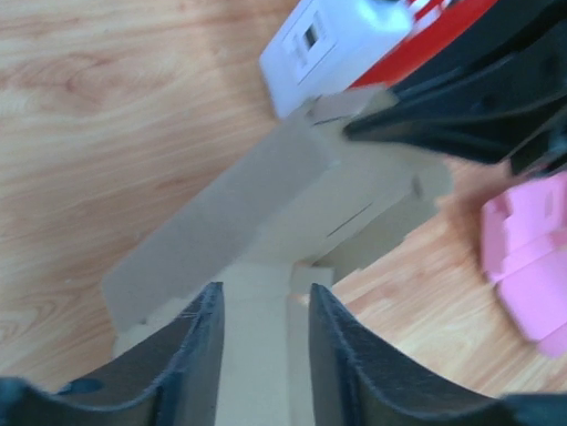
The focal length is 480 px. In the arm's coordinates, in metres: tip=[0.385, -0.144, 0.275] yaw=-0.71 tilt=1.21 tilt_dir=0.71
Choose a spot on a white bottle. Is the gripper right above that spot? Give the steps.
White bottle: pixel (350, 20)
Spot straight below the gripper: (139, 344)
Offset right in the image ~ 0.113 m
Offset up in the image ~ 0.233 m
Image right, in the arm's axes = (cos(yaw), sin(yaw)) = (cos(-0.71), sin(-0.71)) = (0.758, -0.652)
Image up, in the arm's axes = (-sin(yaw), cos(yaw)) = (0.652, 0.758)
Move = offset right * image right + offset up * image up = 0.113 * (0.758, -0.652) + 0.233 * (0.652, 0.758) = (0.238, 0.103) m
New position = tip + move = (0.385, -0.144) + (0.238, 0.103) = (0.623, -0.041) m
Distance to move = sqrt(0.238**2 + 0.103**2) = 0.259 m
Lined up (within 0.02 m)? 0.259 >= 0.02, so no
